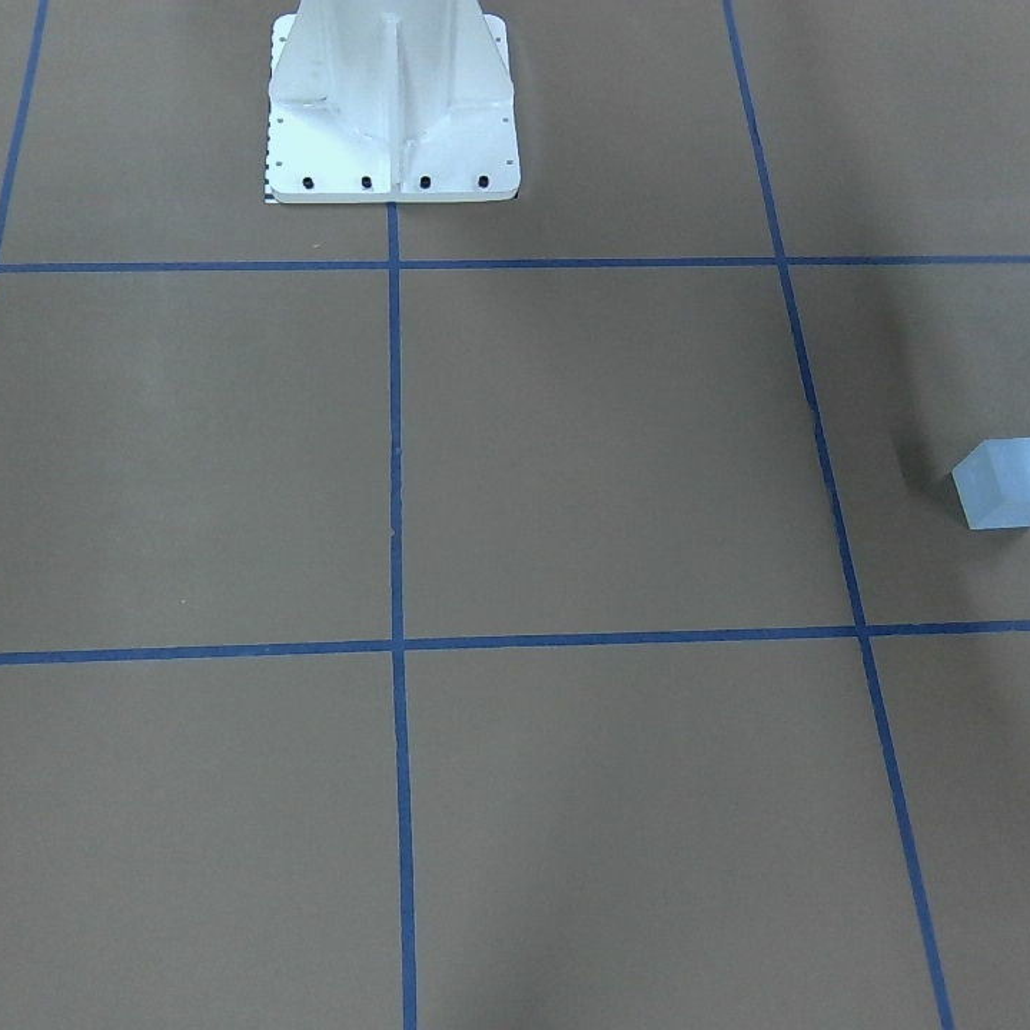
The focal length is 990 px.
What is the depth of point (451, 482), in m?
0.898
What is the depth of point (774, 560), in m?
0.883
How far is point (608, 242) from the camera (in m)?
1.024
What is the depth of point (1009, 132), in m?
1.120
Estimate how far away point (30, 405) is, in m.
0.912
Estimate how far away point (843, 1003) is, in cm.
73.1
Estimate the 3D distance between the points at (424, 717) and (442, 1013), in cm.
21.8
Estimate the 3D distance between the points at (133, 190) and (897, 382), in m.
0.794
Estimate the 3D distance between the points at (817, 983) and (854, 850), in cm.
10.5
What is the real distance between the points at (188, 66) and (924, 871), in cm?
107.1
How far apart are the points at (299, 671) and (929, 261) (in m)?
0.769
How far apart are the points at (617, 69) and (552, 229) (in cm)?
24.5
